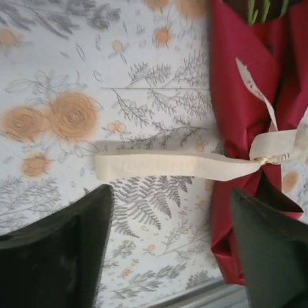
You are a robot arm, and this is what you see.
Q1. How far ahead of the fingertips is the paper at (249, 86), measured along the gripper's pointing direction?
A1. The approach-axis offset between the TCP and the paper at (249, 86) is 15.0 centimetres.

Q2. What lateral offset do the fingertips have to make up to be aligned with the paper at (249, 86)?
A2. The left/right gap between the gripper fingers and the paper at (249, 86) measures 8.2 centimetres to the right.

